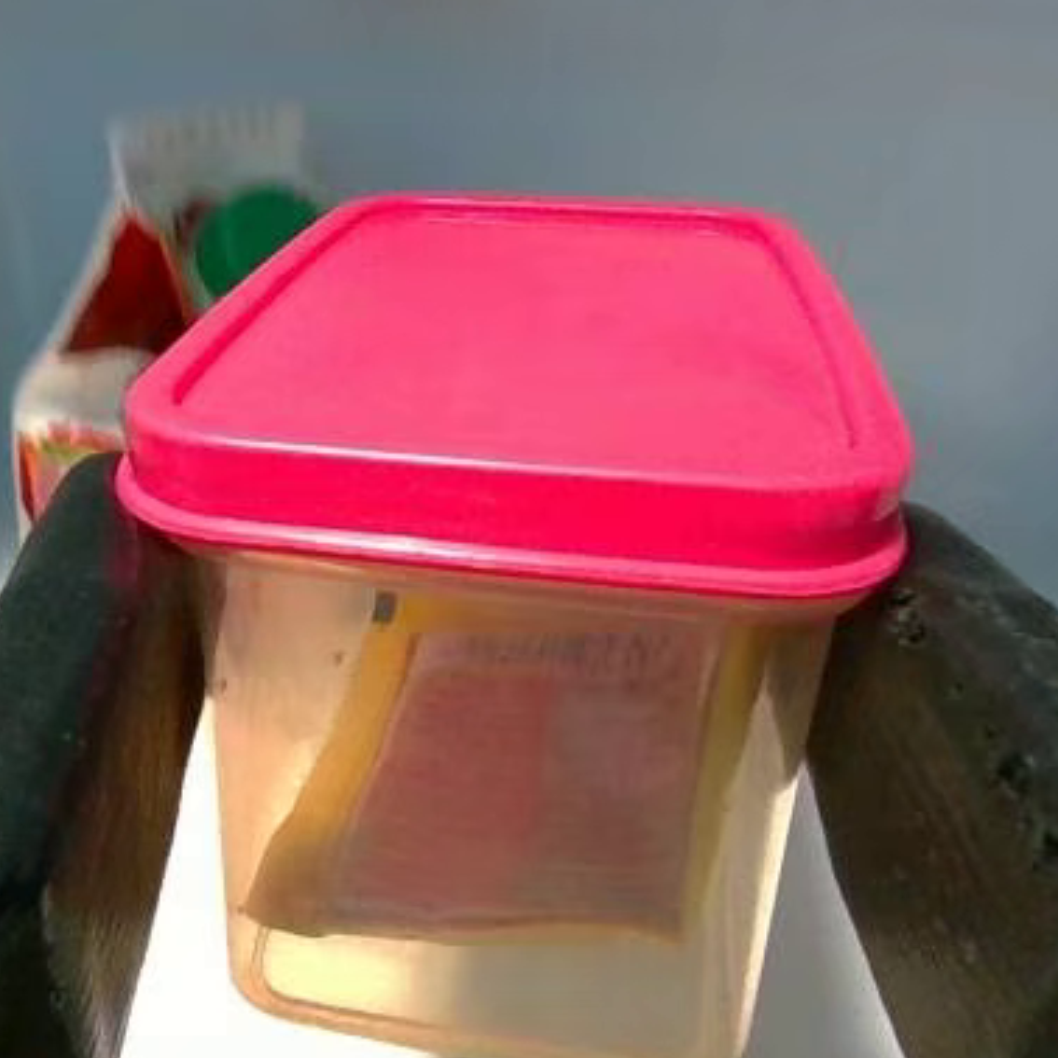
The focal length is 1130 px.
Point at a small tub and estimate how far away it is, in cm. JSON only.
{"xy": [533, 480], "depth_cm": 7.7}
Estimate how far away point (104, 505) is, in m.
0.088
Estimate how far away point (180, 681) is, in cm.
8.6
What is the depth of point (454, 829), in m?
0.099
